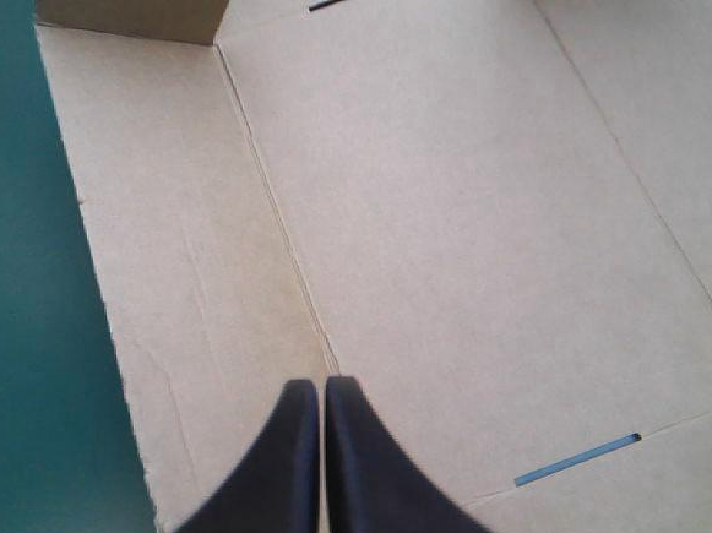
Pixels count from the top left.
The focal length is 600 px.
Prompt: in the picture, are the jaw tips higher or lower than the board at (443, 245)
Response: The jaw tips are lower in the picture.

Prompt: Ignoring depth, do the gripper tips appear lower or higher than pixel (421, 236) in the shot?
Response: The gripper tips are lower in the shot.

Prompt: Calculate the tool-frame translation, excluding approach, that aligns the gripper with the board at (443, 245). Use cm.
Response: You'd move 6.6 centimeters right and 2.9 centimeters down.

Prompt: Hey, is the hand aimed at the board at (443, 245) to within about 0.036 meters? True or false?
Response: false

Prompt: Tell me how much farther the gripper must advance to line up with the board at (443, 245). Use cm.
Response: Close to 19.1 centimeters.

